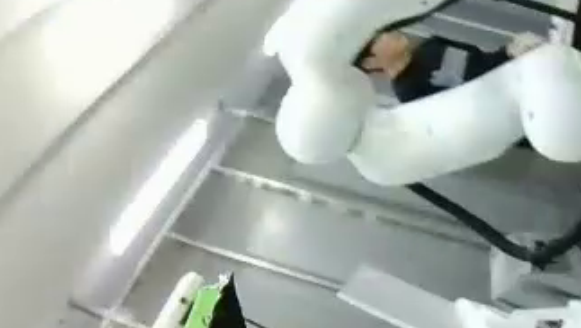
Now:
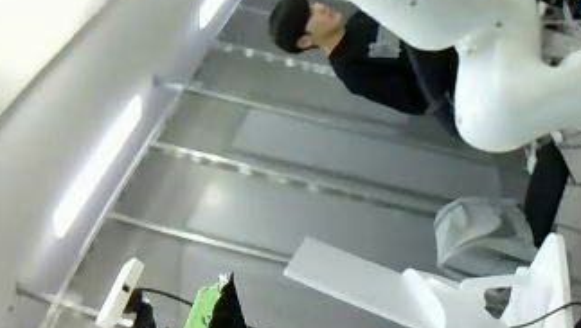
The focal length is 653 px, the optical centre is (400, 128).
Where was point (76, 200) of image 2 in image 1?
[135, 218]
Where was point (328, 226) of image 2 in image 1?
[385, 256]
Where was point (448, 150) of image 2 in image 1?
[509, 185]
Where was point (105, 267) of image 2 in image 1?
[160, 286]
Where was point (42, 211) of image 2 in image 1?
[99, 228]
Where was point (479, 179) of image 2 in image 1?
[538, 215]
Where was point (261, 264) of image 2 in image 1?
[316, 289]
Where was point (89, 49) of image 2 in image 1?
[154, 71]
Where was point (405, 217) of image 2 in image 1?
[461, 249]
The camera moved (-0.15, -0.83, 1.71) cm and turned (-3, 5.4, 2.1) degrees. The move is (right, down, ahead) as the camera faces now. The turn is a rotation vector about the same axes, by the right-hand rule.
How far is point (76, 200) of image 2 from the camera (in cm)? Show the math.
In image 1: (135, 218)
Lens distortion: too large to triangulate
Estimated depth ≈ 288.0 cm
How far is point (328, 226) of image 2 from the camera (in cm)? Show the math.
In image 1: (385, 256)
Lens distortion: small
Corrected for the turn = (385, 256) rotated by (3, -5.4, -2.1) degrees = (328, 223)
Disparity in y = 223 − 226 = -3 px, too small to triangulate
Estimated depth ≈ 335.7 cm
